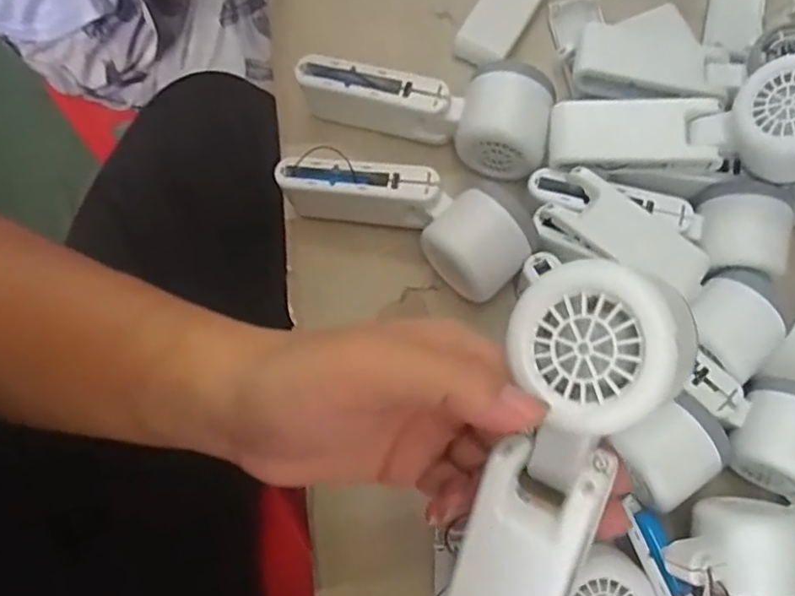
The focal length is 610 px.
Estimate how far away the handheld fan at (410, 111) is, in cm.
40.4
